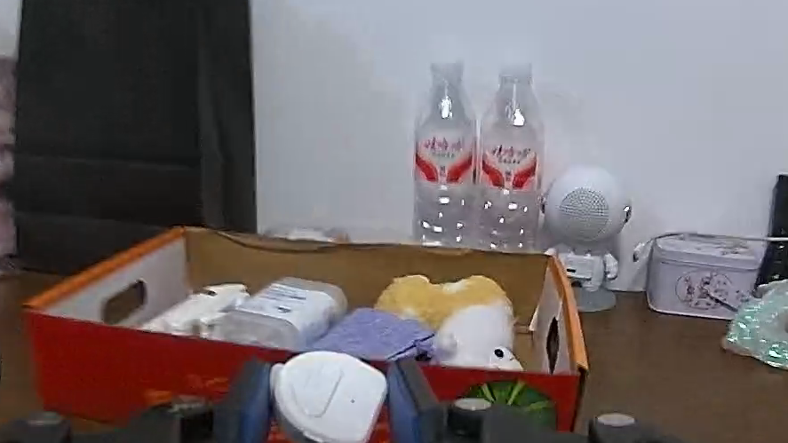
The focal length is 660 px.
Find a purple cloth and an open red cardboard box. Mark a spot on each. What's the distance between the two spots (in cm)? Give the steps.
Purple cloth: pixel (378, 336), depth ≈ 43.4 cm
Open red cardboard box: pixel (115, 362), depth ≈ 37.0 cm
Difference across the image ≈ 15.8 cm
Depth difference = 43.4 − 37.0 = 6.4 cm
Distance = √(difference across the image² + depth difference²) = √(15.8² + 6.4²) = 17.0 cm
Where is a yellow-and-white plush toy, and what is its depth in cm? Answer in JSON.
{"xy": [462, 313], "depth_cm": 44.3}
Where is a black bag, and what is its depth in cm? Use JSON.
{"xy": [133, 105], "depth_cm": 61.8}
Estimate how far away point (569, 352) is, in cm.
34.8
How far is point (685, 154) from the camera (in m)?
0.606
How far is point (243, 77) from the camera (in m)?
0.680
